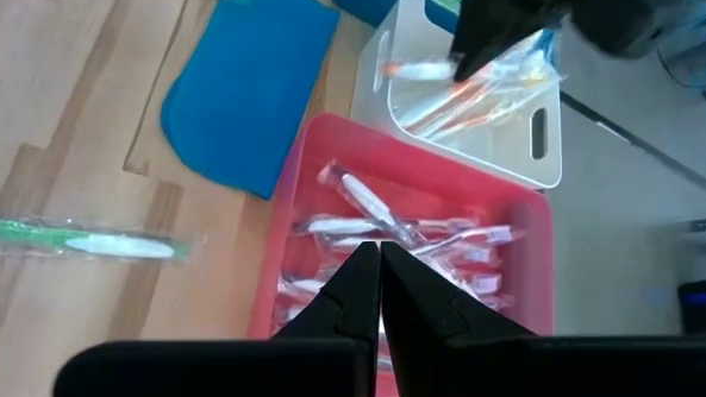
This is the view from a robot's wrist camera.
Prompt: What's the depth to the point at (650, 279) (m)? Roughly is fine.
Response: about 2.04 m

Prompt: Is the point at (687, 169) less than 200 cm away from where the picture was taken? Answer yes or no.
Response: no

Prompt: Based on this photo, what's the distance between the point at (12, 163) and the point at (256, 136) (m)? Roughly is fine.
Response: about 0.16 m

